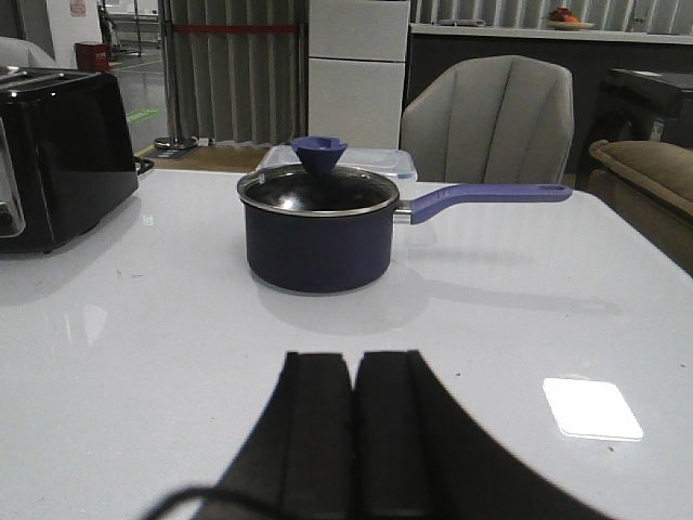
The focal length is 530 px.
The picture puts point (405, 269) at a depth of 0.612 m.
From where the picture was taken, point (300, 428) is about 0.090 m away.
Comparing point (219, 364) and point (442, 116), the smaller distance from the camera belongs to point (219, 364).
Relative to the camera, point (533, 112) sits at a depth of 1.459 m.
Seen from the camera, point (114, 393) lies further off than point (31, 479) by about 0.072 m.
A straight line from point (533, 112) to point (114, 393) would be 1.351 m long.
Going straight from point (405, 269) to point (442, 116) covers 1.039 m.
